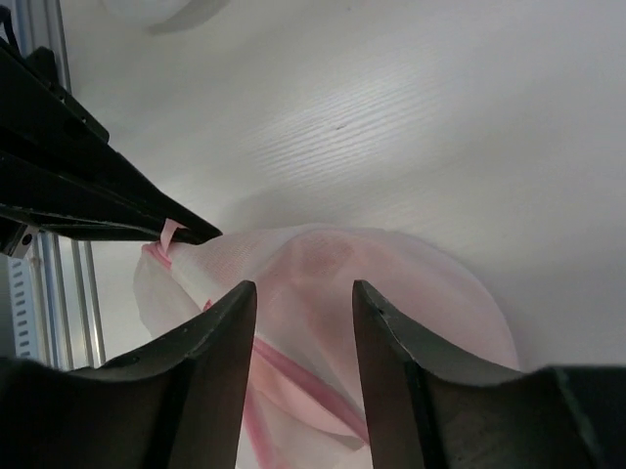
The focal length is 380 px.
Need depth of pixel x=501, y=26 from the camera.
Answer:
It's about 222mm away.
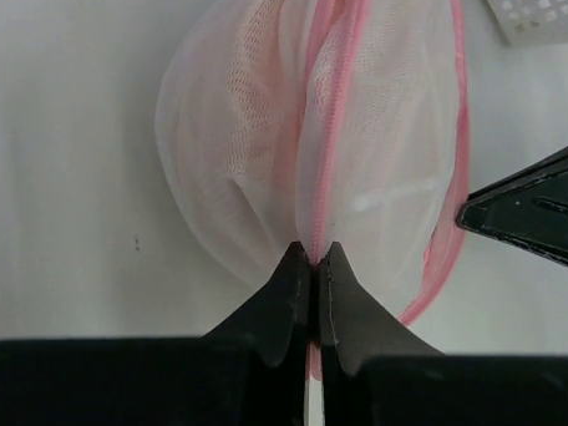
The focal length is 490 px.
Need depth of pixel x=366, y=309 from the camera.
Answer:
It's about 93mm away.
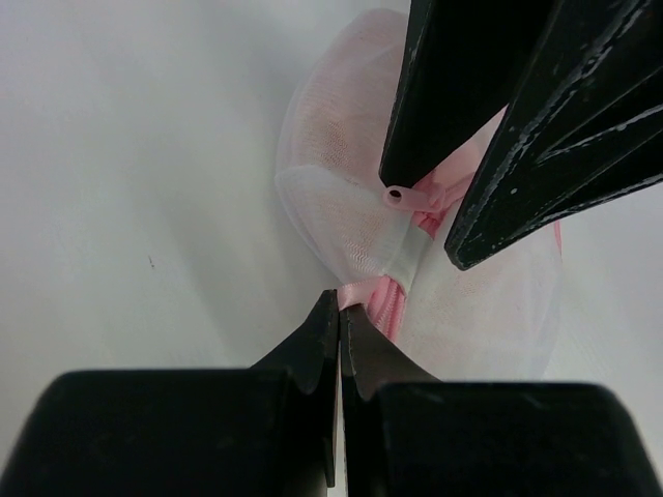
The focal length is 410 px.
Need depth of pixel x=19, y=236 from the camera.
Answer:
It's about 204mm away.
